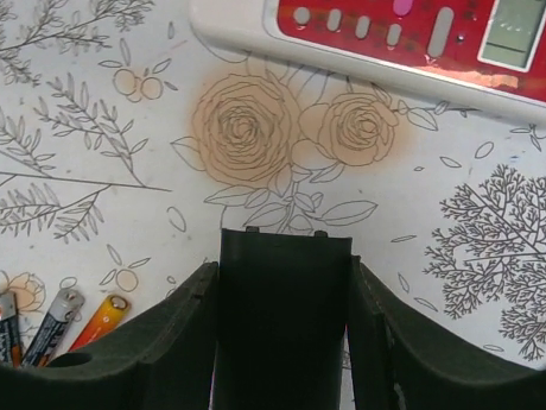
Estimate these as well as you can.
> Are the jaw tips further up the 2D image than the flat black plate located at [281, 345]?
Yes.
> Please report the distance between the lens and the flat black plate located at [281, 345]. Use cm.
~13.9 centimetres.
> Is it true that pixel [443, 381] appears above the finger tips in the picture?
No.
